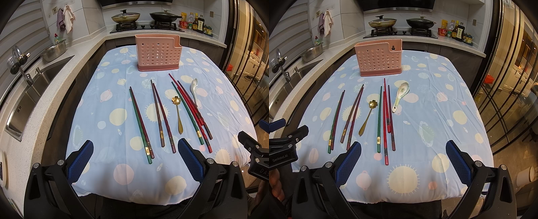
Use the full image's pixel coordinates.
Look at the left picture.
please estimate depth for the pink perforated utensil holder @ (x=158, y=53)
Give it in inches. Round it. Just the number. 13
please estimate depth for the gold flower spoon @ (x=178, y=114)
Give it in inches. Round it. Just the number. 11
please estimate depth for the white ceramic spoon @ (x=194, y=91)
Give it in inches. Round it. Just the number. 13
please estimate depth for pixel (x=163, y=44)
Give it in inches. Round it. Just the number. 12
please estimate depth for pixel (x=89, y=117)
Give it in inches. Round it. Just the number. 11
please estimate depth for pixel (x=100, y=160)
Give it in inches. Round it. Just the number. 8
